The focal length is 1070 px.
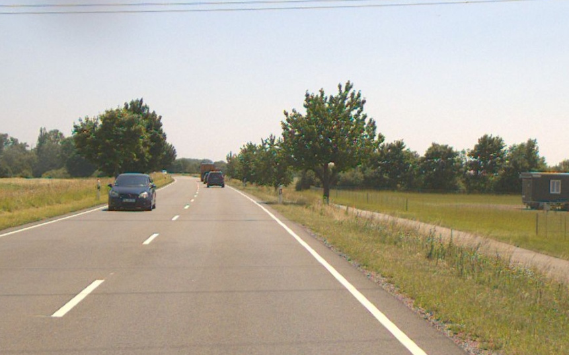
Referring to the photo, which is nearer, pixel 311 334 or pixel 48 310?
pixel 311 334

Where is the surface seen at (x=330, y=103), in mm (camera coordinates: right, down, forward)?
(2466, -3817, 58084)

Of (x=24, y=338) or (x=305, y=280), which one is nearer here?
(x=24, y=338)

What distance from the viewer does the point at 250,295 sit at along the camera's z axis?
13584 millimetres

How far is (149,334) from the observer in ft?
33.9

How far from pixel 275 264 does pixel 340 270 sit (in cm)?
156

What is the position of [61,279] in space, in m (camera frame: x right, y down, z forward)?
(-3.24, 1.41, 15.46)

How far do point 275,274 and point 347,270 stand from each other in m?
1.37

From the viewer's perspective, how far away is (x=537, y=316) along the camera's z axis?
1244 centimetres

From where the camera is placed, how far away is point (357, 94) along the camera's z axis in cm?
5918

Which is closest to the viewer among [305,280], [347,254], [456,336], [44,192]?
[456,336]

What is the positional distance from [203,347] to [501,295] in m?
6.24

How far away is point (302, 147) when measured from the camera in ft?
189

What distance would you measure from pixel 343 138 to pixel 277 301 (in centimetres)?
4451

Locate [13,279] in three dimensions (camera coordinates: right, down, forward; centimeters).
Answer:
(-389, 140, 1525)

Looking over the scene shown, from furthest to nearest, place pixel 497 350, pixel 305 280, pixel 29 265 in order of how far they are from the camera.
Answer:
pixel 29 265
pixel 305 280
pixel 497 350

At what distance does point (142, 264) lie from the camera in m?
18.2

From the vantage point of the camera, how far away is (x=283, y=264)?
1835 cm

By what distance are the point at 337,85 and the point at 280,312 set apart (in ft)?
156

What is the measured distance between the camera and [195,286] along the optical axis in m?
14.6

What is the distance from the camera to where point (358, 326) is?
10.8m

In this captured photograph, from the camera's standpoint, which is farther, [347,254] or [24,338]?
[347,254]

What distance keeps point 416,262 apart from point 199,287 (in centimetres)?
602
